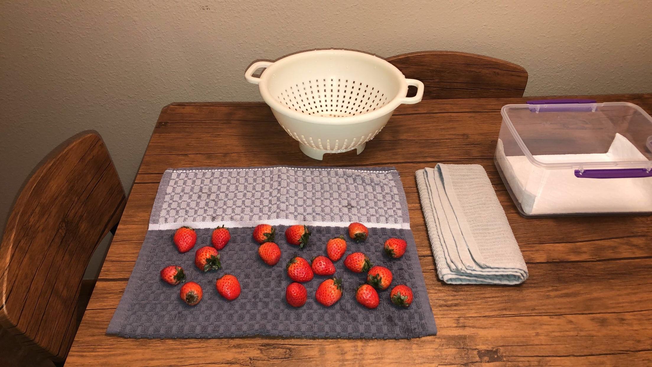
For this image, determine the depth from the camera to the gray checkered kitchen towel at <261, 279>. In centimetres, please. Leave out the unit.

88.1

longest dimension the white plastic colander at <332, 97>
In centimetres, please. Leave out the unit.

31.5

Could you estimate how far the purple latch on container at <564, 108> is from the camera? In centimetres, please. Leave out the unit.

107.6

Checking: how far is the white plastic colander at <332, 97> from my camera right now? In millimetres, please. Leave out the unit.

1153

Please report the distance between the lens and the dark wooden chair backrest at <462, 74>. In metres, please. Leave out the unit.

1.269

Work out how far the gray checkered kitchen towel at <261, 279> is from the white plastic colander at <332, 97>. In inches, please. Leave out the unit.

16.4

